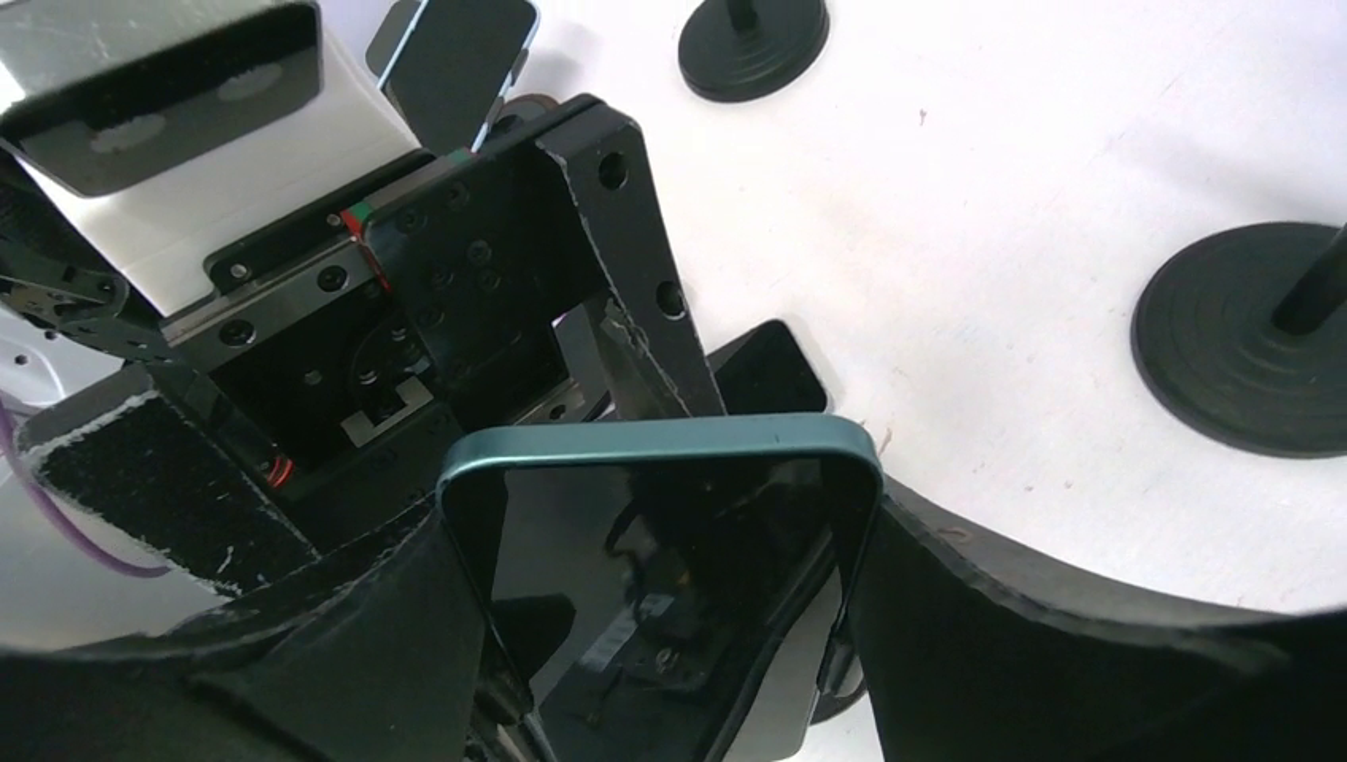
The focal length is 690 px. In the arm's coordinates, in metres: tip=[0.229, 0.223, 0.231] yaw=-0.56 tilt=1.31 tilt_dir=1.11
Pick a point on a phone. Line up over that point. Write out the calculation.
Phone: pixel (642, 531)
Where the gripper would land: (842, 592)
Gap right in the picture ≈ 0.008 m, ignoring height (the point only appears left of the landing spot because of the viewpoint)
Gap up in the picture ≈ -0.020 m, ignoring height (the point only appears above the landing spot because of the viewpoint)
Picture right, in the arm's axes = (cos(yaw), sin(yaw)) = (cos(-0.56), sin(-0.56)) = (0.847, -0.531)
Picture up, in the arm's axes = (-sin(yaw), cos(yaw)) = (0.531, 0.847)
Move = gap right × picture right + gap up × picture up = 0.008 × (0.847, -0.531) + (-0.020) × (0.531, 0.847) = (-0.004, -0.021) m
Goal = tip + move = (0.229, 0.223) + (-0.004, -0.021) = (0.225, 0.202) m
Length of the move = √((-0.004)² + (-0.021)²) = 0.021 m
Lined up before moving (within 0.02 m)? 0.021 ≥ 0.02, so no
